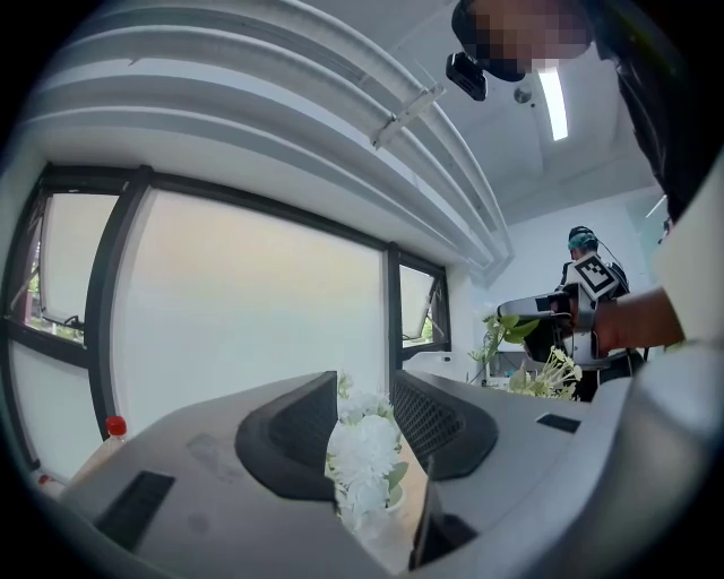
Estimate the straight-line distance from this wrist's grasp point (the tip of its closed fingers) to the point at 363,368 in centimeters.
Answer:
107.1

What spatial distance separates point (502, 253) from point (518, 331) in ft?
8.154

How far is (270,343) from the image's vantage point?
0.758m

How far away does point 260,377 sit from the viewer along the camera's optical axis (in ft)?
2.278

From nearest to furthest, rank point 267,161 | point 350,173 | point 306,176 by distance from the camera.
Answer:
point 267,161 → point 306,176 → point 350,173

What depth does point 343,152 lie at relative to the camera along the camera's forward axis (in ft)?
2.417

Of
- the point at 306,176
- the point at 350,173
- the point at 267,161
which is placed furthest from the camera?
the point at 350,173

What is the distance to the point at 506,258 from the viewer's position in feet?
6.531

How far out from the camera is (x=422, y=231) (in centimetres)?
114.6

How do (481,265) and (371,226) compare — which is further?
(481,265)

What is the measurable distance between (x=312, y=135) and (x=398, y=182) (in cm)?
56.4

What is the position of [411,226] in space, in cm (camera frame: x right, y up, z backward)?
(32.2, 41.6, -108.4)

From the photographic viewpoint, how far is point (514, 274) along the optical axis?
6.219ft

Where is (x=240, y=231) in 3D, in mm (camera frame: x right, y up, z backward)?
(-619, 291, -732)

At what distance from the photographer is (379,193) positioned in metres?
0.926

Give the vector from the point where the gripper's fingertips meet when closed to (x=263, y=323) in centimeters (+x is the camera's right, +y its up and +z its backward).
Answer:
(-49.2, -11.8, -64.0)

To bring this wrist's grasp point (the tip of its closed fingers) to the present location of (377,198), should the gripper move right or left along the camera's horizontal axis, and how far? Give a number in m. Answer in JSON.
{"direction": "right", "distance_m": 0.073}

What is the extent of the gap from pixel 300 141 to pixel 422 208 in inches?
35.99

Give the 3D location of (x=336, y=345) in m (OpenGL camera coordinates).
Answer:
(-0.158, -0.339, -0.980)

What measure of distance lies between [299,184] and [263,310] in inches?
24.73

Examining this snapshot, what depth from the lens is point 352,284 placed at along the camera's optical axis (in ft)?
3.686

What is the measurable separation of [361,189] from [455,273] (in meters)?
1.397

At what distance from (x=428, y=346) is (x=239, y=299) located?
1444 millimetres

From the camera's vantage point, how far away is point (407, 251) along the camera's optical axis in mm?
1437

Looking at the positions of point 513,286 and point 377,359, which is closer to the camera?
point 377,359

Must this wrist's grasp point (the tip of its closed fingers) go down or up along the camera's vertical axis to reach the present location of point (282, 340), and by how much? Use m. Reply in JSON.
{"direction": "down", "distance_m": 0.210}
